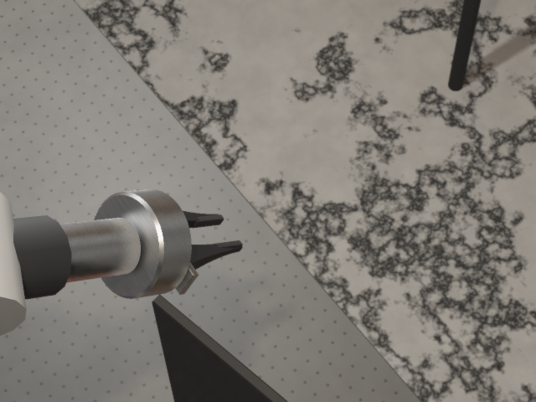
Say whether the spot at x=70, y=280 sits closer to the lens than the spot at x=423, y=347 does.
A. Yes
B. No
A
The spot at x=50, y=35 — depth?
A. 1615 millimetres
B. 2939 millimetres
A
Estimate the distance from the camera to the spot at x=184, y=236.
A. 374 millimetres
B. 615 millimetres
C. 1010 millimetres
C
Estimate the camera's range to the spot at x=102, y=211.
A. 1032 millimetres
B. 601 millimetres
A
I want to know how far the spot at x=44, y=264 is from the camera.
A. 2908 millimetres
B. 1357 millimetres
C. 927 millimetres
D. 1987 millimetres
C
